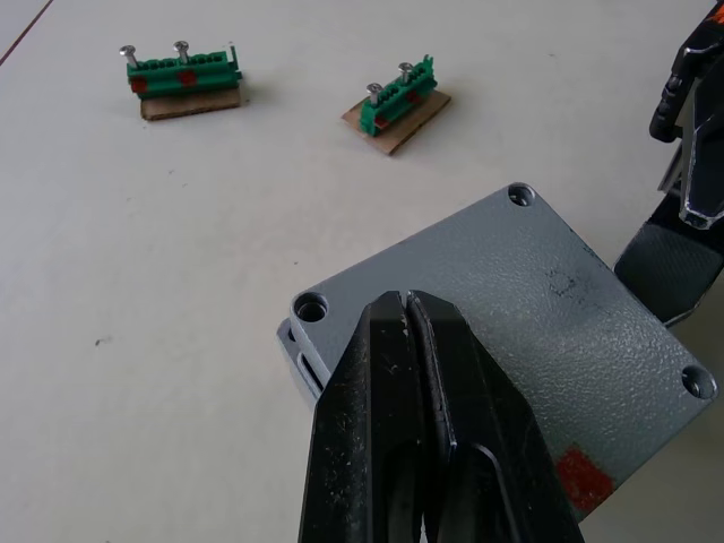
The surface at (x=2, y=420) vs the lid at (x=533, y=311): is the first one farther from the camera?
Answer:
yes
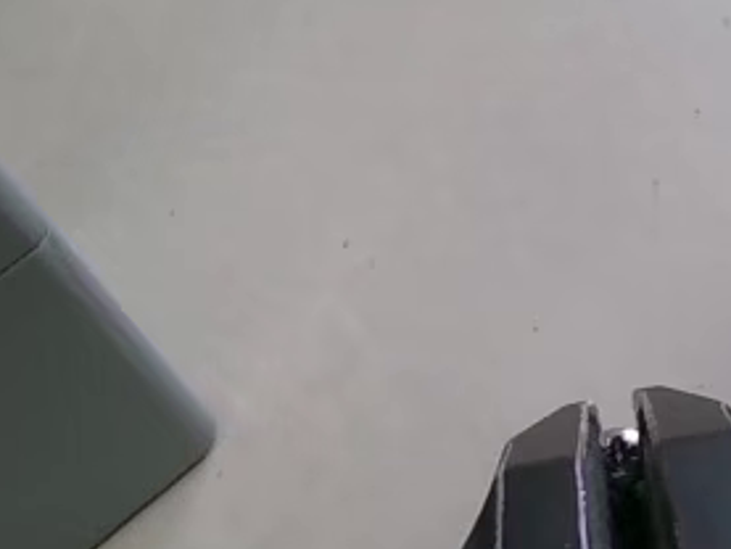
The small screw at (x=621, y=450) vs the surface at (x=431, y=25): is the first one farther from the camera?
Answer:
no
